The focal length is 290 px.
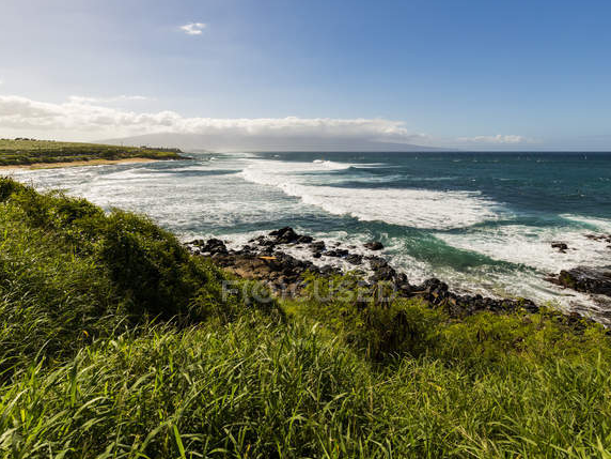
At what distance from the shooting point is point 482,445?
2625 mm

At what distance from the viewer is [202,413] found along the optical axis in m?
2.65

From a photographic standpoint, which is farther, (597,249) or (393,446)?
(597,249)

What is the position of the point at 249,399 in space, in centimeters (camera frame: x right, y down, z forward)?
(-56, 171, 290)

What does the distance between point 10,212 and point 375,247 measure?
17815 millimetres

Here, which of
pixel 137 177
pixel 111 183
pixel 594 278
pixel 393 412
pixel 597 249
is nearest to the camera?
pixel 393 412

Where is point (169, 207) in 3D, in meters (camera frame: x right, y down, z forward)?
(-14.66, -2.41, 31.22)

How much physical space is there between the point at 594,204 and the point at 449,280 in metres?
32.4

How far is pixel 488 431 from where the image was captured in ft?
9.98

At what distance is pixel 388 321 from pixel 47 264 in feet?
22.8

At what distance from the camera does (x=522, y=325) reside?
728cm

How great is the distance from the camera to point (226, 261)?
1780 centimetres

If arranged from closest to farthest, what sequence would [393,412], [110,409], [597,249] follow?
[110,409] < [393,412] < [597,249]

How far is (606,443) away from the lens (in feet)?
8.78

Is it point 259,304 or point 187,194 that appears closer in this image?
point 259,304

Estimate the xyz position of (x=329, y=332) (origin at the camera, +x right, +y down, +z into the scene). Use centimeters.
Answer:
(50, 210, 588)

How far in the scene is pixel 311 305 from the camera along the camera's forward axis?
23.8 feet

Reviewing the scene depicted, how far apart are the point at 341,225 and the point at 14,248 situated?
22050 mm

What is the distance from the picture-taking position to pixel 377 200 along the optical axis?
117 ft

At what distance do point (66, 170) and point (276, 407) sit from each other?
86156 millimetres

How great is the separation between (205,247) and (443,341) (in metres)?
16.9

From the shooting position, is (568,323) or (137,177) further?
(137,177)

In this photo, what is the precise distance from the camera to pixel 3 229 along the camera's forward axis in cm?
630
